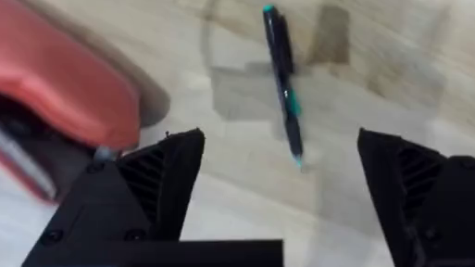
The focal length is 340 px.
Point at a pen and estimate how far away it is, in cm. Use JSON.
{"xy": [275, 22], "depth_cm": 26.3}
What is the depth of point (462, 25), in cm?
26.7
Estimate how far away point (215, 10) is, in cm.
27.1
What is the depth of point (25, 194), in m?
0.348
